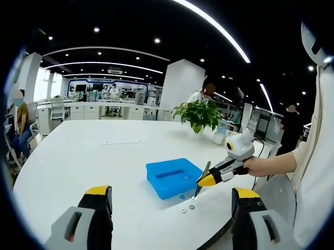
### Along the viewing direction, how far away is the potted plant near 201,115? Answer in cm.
About 74.1 centimeters.

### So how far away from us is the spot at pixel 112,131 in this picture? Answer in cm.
67.9 centimeters or so.

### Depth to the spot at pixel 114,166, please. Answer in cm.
Somewhere near 35.6 centimeters.

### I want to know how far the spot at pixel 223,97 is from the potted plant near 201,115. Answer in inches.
roughly 189.0 inches

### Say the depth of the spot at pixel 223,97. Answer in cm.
The depth is 466.9 centimeters.

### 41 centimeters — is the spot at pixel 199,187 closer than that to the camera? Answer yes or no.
yes

